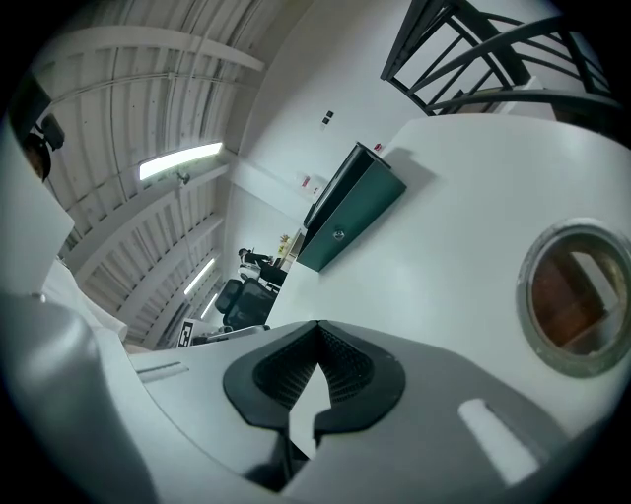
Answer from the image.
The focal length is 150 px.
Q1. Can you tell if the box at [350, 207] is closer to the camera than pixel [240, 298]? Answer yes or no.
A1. yes

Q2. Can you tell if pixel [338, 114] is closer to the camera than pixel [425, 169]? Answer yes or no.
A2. no

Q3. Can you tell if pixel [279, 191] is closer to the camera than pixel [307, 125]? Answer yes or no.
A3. no

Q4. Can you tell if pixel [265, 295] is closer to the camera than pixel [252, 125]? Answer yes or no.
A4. yes

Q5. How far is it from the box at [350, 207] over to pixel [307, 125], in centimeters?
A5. Just about 259 centimetres.

